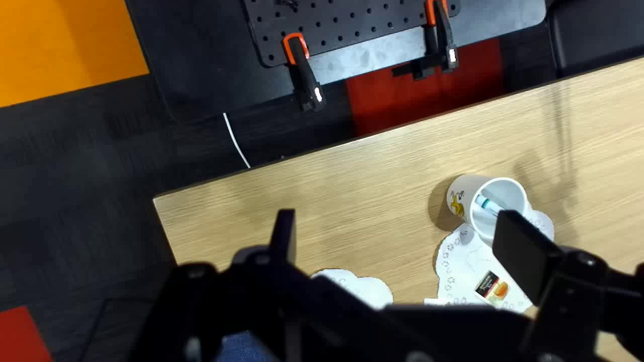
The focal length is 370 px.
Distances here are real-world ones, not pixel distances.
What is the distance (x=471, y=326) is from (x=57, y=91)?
1.335 metres

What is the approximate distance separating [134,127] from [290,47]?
2.936 ft

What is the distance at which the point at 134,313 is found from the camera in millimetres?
1318

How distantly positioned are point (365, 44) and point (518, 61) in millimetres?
1098

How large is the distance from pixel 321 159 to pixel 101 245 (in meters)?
1.049

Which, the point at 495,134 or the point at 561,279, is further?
the point at 495,134

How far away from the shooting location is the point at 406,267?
63.0 centimetres

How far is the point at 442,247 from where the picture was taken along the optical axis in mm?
636

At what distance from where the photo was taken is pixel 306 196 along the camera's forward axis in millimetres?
572

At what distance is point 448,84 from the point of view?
135.4 cm

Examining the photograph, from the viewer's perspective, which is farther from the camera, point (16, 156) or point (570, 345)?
point (16, 156)

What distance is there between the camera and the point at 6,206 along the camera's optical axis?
1174 mm

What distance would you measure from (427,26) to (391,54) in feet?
0.235

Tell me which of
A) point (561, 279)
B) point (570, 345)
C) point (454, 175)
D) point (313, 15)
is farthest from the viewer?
point (454, 175)

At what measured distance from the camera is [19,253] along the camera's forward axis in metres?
1.208

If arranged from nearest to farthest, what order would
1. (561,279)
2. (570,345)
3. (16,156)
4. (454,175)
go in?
(570,345) < (561,279) < (454,175) < (16,156)

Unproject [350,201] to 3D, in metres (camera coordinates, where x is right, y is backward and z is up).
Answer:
(0.041, -0.589, -0.031)

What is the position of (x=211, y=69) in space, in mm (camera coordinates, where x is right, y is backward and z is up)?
(-163, -531, 163)

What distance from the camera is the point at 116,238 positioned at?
1.259m

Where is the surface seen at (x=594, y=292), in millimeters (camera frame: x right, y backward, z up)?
(68, -92, -28)

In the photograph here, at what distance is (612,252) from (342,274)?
545 mm

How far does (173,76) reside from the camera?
0.526 meters

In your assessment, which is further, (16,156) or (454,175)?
(16,156)
